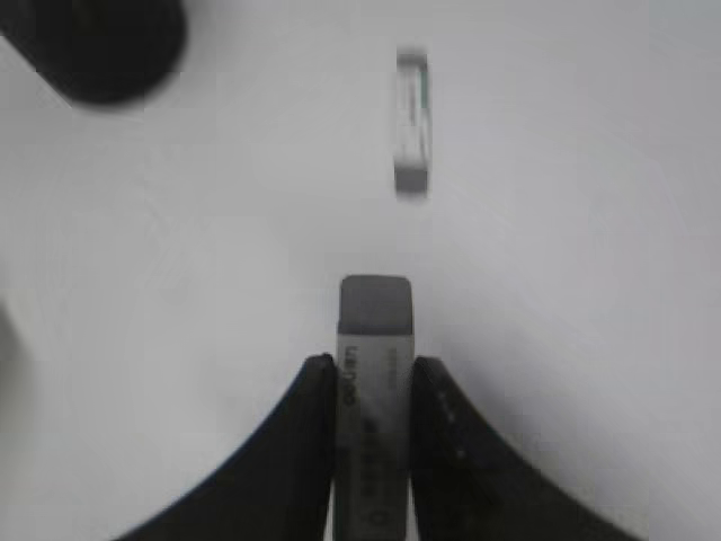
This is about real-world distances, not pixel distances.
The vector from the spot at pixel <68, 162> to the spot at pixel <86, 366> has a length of 10 cm.
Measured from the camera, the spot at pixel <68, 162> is 28 cm away.
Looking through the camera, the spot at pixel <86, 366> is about 25 cm away.
